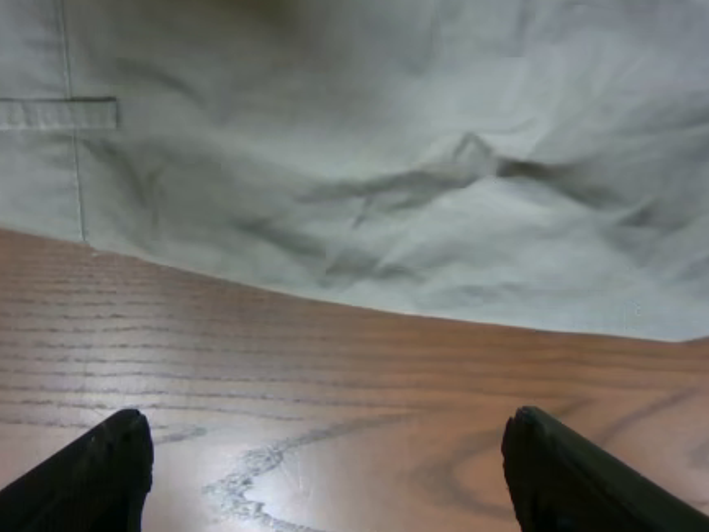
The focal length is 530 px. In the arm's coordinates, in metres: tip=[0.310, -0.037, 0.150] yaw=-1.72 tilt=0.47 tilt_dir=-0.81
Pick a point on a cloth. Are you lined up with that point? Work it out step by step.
Cloth: pixel (513, 139)
Spot straight below the gripper: (226, 289)
Offset right in the image ≈ 0.145 m
Offset up in the image ≈ 0.073 m
Image right, in the arm's axes = (cos(yaw), sin(yaw)) = (cos(-1.72), sin(-1.72)) = (-0.149, -0.989)
Image up, in the arm's axes = (-sin(yaw), cos(yaw)) = (0.989, -0.149)
Move = offset right × image right + offset up × image up = 0.145 × (-0.149, -0.989) + 0.073 × (0.989, -0.149) = (0.051, -0.154) m
Goal = tip + move = (0.310, -0.037) + (0.051, -0.154) = (0.361, -0.191) m
Length of the move = √(0.051² + (-0.154)²) = 0.162 m
Lined up (within 0.02 m)? 0.162 ≥ 0.02, so no
